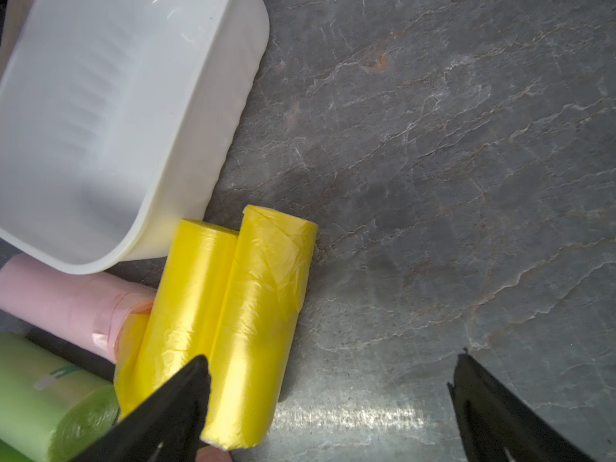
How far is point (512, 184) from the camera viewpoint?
16.1 cm

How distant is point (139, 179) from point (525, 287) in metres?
0.31

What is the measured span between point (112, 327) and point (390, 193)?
198 mm

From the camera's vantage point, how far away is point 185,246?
0.17m

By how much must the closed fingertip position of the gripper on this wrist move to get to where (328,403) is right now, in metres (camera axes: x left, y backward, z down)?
(-0.006, -0.082, 0.060)

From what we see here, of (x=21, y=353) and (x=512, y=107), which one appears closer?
(x=512, y=107)

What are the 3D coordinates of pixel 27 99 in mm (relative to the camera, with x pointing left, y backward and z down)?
(229, -229, -101)

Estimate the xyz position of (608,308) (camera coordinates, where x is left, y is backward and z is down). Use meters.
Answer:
(-0.178, -0.140, 0.043)

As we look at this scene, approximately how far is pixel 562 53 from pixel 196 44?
288 mm

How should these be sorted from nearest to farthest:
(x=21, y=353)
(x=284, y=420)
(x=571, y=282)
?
(x=571, y=282), (x=284, y=420), (x=21, y=353)

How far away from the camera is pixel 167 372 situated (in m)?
0.16

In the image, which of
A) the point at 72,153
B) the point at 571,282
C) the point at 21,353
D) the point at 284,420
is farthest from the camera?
the point at 72,153

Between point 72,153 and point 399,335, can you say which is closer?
point 399,335

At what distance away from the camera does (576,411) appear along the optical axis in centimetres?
14.0

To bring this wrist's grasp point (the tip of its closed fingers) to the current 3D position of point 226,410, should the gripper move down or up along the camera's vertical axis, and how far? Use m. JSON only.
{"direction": "down", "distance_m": 0.040}

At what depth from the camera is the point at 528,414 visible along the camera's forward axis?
59mm

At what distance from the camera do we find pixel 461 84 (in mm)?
176

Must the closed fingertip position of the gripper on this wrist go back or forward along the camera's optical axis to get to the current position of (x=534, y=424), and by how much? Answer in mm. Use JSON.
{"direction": "back", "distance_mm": 40}

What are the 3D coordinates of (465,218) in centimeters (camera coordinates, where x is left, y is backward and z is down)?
(-10.6, -16.7, -0.8)

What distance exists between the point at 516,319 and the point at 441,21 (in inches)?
8.02

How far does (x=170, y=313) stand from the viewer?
0.536ft

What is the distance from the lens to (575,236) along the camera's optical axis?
0.487ft

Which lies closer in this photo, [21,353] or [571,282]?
[571,282]

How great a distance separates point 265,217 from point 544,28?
0.23 meters

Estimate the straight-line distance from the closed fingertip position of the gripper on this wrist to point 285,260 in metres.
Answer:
0.06

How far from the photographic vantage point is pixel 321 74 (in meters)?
0.20

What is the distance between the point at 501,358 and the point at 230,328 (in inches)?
6.43
